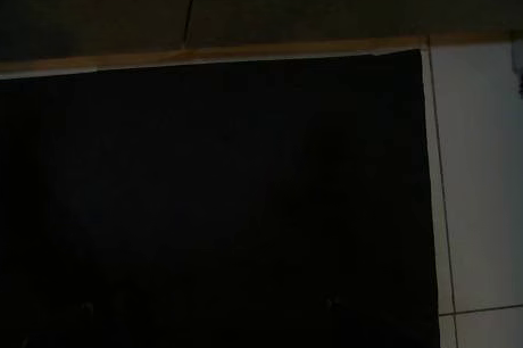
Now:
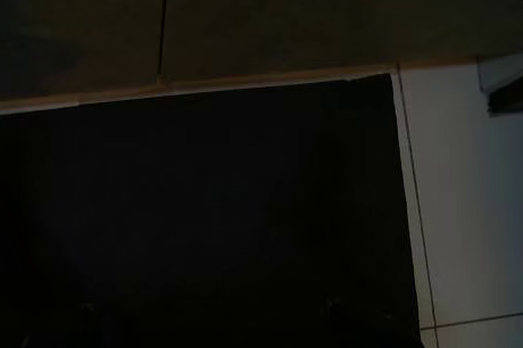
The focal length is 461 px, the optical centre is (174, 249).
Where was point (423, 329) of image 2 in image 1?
[442, 315]
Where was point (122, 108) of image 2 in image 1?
[141, 76]
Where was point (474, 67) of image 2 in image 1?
[508, 46]
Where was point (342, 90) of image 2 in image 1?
[369, 66]
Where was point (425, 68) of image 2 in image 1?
[456, 46]
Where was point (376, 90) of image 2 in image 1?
[404, 67]
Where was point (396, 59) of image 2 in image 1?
[426, 34]
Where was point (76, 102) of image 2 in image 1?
[94, 68]
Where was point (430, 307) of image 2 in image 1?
[449, 293]
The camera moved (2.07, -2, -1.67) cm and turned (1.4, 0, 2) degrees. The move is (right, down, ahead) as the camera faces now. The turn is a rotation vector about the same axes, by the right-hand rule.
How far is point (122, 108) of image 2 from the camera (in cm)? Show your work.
In image 1: (141, 76)
Lens distortion: small
Without the rotation = (141, 76) rotated by (-1.4, 0, -2) degrees = (136, 90)
Disparity in y = 90 - 108 = -18 px
Pixels from centre = 90 - 249 = -159 px
Depth = (focal length * move down - pixels from centre * move ahead) / disparity = (461 * (-2) - (-159) * (-1.67)) / (-18) = (-922 - 265.53) / (-18) = -1187.53 / (-18) = 66.0 cm
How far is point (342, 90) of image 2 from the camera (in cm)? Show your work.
In image 1: (369, 66)
Lens distortion: small
Without the rotation = (369, 66) rotated by (-1.4, 0, -2) degrees = (361, 72)
Disparity in x = 361 - 342 = 19 px
Pixels from centre = 361 - 174 = 187 px
Depth = (focal length * move right - pixels from centre * move ahead) / disparity = (461 * 2.07 - 187 * (-1.67)) / 19 = (954.27 - (-312.29)) / 19 = 1266.56 / 19 = 66.7 cm
